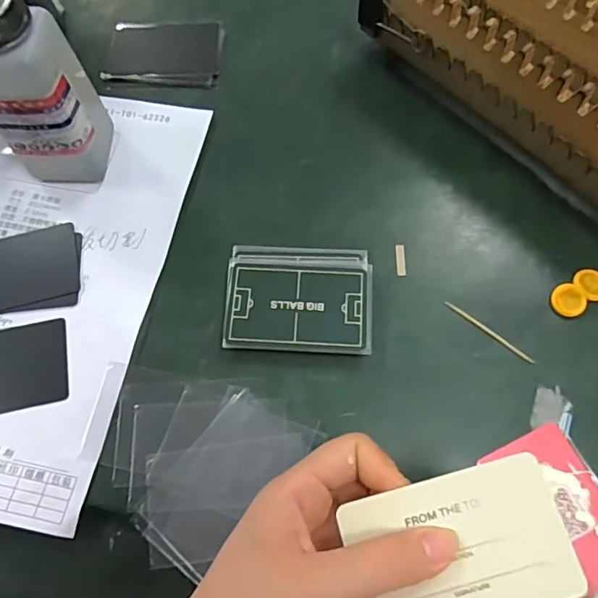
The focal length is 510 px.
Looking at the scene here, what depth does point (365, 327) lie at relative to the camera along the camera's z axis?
30.8cm

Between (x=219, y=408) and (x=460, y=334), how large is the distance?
15.3 cm

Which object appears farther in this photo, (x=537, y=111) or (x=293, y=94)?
(x=293, y=94)

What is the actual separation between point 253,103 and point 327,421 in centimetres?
24.0

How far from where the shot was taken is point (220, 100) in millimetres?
389

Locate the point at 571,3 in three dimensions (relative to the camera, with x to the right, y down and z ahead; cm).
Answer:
(17.0, -18.4, 32.0)

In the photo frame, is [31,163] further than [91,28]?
No

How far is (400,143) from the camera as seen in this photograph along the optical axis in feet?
1.233

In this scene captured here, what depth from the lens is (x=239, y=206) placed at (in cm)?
35.1

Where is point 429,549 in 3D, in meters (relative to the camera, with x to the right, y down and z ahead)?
(0.049, 0.095, 0.194)

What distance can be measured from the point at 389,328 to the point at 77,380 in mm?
193

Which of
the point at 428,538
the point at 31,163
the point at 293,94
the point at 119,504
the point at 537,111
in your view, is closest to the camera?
the point at 428,538

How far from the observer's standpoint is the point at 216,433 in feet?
0.978

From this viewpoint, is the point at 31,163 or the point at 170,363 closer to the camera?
the point at 170,363

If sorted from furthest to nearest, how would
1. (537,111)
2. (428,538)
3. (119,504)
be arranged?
(537,111), (119,504), (428,538)

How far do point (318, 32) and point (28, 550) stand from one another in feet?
1.354

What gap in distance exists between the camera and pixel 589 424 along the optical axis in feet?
0.969

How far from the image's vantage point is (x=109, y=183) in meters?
0.370

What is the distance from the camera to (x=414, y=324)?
31.8cm

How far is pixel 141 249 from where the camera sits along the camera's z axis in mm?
346

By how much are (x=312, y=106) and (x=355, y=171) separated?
0.207 feet

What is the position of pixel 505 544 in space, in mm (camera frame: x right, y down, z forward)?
(81, 96, 201)

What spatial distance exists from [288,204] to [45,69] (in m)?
0.164
